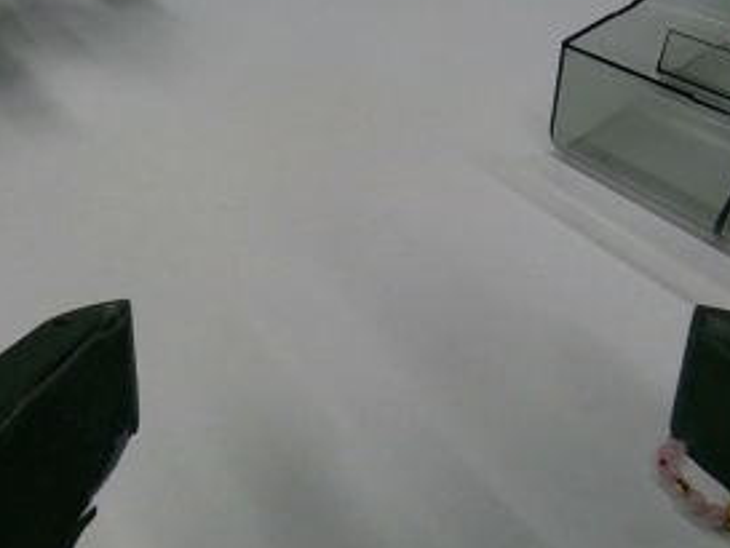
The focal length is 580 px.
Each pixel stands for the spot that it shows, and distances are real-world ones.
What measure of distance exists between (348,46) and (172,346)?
172mm

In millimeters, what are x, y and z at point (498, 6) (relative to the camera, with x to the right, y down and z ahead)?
(65, -130, 284)

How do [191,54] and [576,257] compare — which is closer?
[576,257]

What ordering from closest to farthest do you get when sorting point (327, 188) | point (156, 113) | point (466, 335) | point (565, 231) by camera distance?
point (466, 335) < point (565, 231) < point (327, 188) < point (156, 113)

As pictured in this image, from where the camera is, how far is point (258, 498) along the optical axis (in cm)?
14.2

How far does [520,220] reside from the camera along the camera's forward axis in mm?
193

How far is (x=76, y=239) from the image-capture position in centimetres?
20.9

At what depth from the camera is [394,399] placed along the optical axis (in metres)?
0.156

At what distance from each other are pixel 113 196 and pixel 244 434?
0.120 metres

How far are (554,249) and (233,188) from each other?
11.6 cm

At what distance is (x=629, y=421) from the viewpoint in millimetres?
146

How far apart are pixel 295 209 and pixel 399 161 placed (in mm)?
43

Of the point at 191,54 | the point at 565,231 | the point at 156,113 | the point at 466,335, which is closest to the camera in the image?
the point at 466,335

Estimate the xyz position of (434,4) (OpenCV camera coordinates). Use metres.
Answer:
(0.035, -0.136, 0.294)

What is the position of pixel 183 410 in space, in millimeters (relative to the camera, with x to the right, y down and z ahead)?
(-51, 38, 159)

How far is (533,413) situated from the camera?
14.9 centimetres

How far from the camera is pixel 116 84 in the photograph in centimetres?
27.7

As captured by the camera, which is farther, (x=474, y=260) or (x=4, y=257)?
(x=4, y=257)

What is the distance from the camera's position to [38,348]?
0.225 ft

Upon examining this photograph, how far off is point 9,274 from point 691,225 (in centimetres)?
22.9

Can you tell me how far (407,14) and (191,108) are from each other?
0.117 meters

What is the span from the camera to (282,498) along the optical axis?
0.141 m

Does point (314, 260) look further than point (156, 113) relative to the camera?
No
